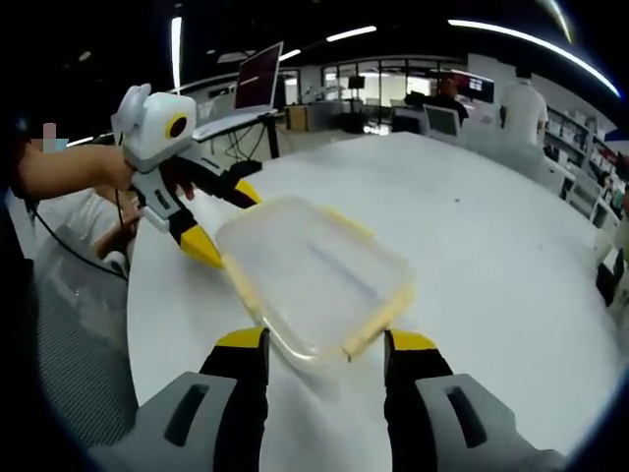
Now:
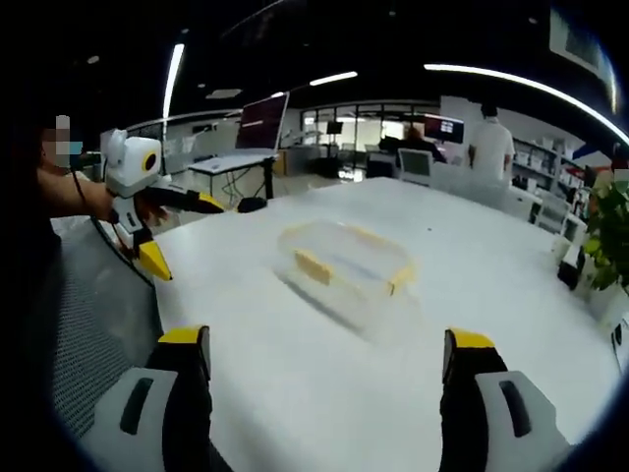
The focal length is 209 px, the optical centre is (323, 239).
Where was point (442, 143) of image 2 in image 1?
[471, 100]
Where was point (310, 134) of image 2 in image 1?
[331, 89]
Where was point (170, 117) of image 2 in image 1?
[182, 86]
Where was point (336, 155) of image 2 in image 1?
[360, 110]
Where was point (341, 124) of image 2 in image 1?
[363, 79]
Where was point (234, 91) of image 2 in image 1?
[246, 53]
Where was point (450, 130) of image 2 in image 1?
[479, 88]
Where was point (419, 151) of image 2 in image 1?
[444, 109]
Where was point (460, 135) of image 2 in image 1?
[490, 94]
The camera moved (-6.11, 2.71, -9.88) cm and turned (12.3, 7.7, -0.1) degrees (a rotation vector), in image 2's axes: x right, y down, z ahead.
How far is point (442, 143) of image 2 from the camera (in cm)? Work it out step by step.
In image 1: (471, 100)
Lens distortion: too large to triangulate
Depth by eye ≈ 262.1 cm
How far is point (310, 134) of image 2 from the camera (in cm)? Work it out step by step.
In image 1: (331, 89)
Lens distortion: too large to triangulate
Depth by eye ≈ 519.8 cm
